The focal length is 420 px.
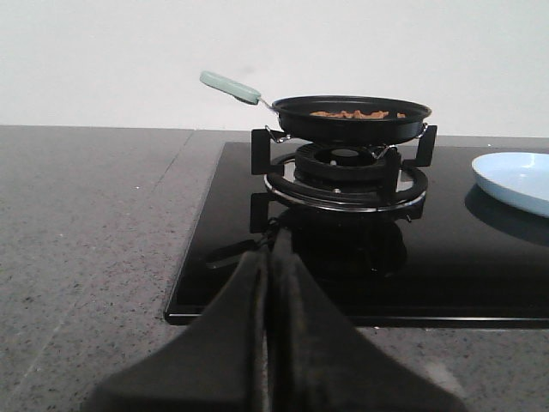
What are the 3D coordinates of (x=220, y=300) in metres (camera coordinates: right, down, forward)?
(-0.011, 0.024, 0.088)

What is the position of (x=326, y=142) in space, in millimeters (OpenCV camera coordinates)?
(48, -41, 395)

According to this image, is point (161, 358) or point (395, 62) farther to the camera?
point (395, 62)

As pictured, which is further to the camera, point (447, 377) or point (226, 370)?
point (447, 377)

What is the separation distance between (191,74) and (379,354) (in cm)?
67.7

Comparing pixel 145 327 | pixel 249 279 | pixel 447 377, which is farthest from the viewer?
pixel 145 327

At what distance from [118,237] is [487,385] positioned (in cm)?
27.9

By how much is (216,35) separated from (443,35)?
1.195ft

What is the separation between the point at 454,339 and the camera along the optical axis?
24.4cm

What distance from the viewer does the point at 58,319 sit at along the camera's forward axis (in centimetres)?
25.1

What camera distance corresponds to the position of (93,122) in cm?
71.7

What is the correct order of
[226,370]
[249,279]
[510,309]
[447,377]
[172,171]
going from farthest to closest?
[172,171]
[510,309]
[447,377]
[249,279]
[226,370]

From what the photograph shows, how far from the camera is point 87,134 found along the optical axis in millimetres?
673

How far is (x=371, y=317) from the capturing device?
0.842 ft

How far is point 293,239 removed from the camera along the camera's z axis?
347 mm

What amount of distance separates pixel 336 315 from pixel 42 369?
195 millimetres

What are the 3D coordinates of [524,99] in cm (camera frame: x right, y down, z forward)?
(42.8, -14.9, 72.8)

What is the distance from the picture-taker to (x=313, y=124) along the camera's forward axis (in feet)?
1.274

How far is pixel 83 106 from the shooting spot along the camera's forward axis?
70.7cm

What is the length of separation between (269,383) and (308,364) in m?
0.034

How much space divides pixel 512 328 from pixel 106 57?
2.164 ft

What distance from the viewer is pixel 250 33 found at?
2.211ft

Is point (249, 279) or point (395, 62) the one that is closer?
point (249, 279)
